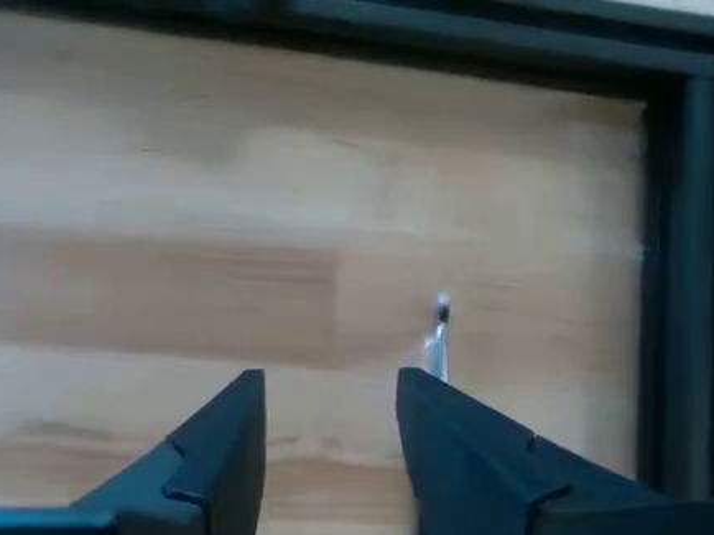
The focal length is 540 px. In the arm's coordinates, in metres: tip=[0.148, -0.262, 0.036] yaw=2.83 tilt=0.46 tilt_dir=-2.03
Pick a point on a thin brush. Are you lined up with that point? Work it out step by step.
Thin brush: at (436, 339)
Going straight down, the gripper lands at: (314, 375)
Offset right in the picture ≈ 0.037 m
Offset up in the picture ≈ 0.011 m
Picture right, in the arm's axes = (cos(yaw), sin(yaw)) = (cos(2.83), sin(2.83)) = (-0.952, 0.307)
Picture up, in the arm's axes = (-sin(yaw), cos(yaw)) = (-0.307, -0.952)
Move = offset right * picture right + offset up * picture up = 0.037 * (-0.952, 0.307) + 0.011 * (-0.307, -0.952) = (-0.039, 0.001) m
New position = tip + move = (0.148, -0.262) + (-0.039, 0.001) = (0.109, -0.261) m
Distance to move = sqrt((-0.039)^2 + 0.001^2) = 0.039 m
Lined up (within 0.02 m)? 0.039 >= 0.02, so no
